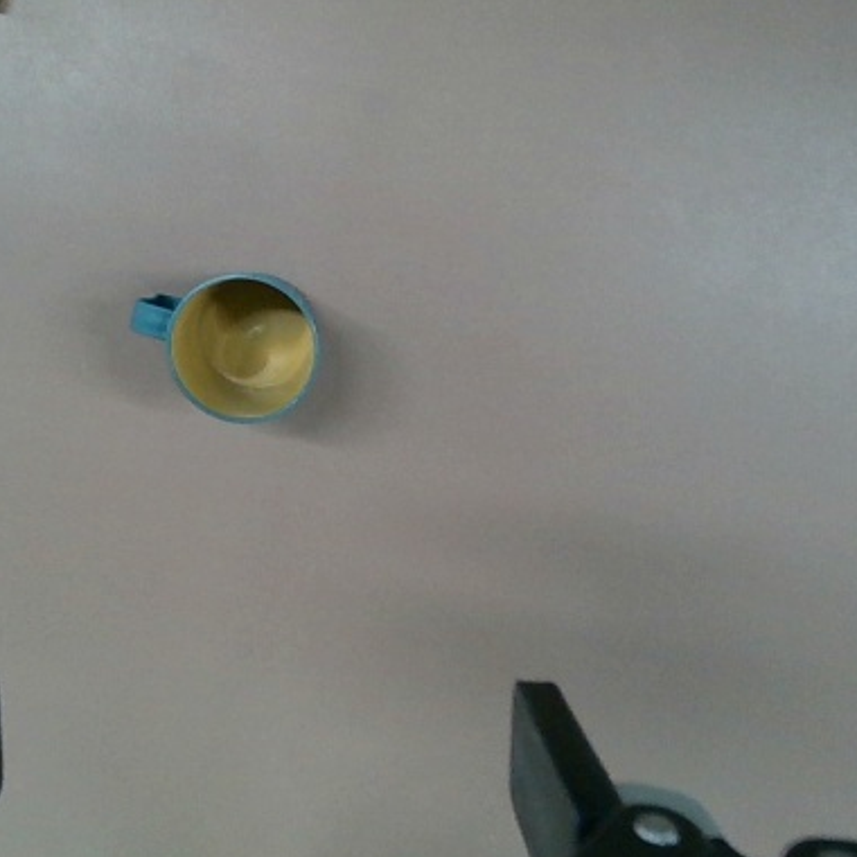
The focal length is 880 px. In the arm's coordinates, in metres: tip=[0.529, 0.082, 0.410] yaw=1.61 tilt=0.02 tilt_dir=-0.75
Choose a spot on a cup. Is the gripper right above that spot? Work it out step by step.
Cup: at (242, 343)
Where the gripper would land: (309, 389)
Offset right in the picture ≈ -0.043 m
Offset up in the picture ≈ 0.031 m
Picture right, in the arm's axes = (cos(yaw), sin(yaw)) = (cos(1.61), sin(1.61)) = (-0.039, 0.999)
Picture up, in the arm's axes = (-sin(yaw), cos(yaw)) = (-0.999, -0.039)
Move = offset right × picture right + offset up × picture up = -0.043 × (-0.039, 0.999) + 0.031 × (-0.999, -0.039) = (-0.029, -0.044) m
Goal = tip + move = (0.529, 0.082) + (-0.029, -0.044) = (0.500, 0.038) m
Length of the move = √((-0.029)² + (-0.044)²) = 0.053 m
Lined up (within 0.02 m)? 0.053 ≥ 0.02, so no
